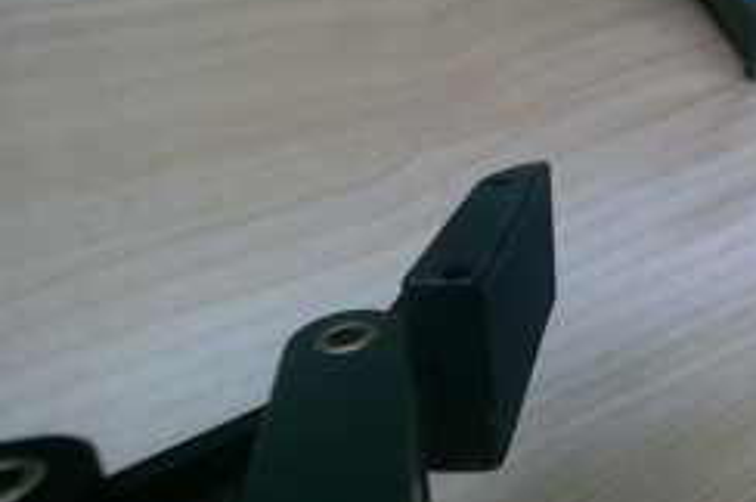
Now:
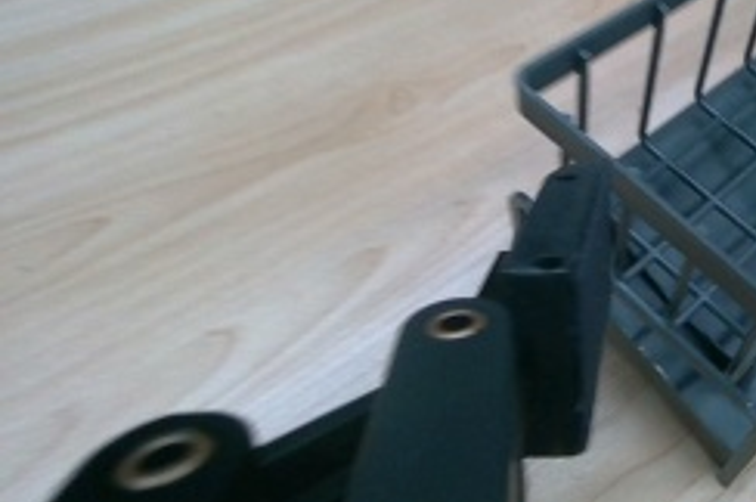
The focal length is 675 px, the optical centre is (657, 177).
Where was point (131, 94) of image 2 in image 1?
out of view
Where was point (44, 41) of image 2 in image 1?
out of view
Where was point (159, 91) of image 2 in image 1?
out of view
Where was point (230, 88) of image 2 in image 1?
out of view
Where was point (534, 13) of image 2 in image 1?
out of view
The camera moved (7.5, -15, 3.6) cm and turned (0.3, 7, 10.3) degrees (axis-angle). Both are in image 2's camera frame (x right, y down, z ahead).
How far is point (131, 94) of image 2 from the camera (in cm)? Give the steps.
Match in image 1: out of view, so can't triangulate
Estimated depth ~ 25.6 cm
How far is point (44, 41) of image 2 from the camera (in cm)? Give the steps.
Match in image 1: out of view, so can't triangulate
Estimated depth ~ 26.5 cm
